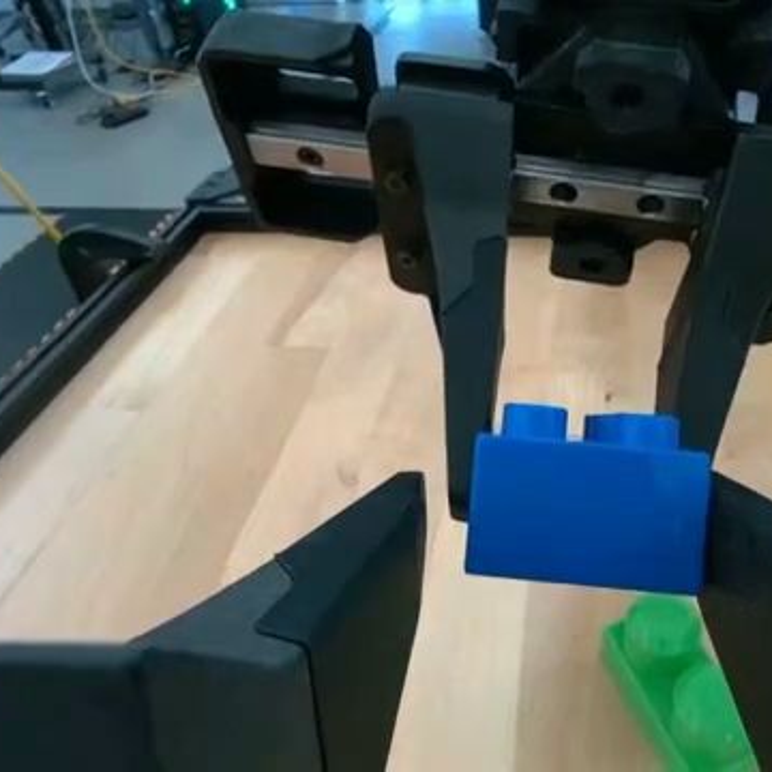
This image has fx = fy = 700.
1. Suppose a person claims the blue block at pixel (590, 505) is closer to the lens than the green block at pixel (670, 683). Is that person right or wrong?
right
2. Discarding the one that sits lower in the picture, which of the blue block at pixel (590, 505) or the green block at pixel (670, 683) is kept?
the blue block
3. Suppose a sound pulse were emitted from the camera. Which would it hit sooner, the green block at pixel (670, 683) or the blue block at pixel (590, 505)?
the blue block
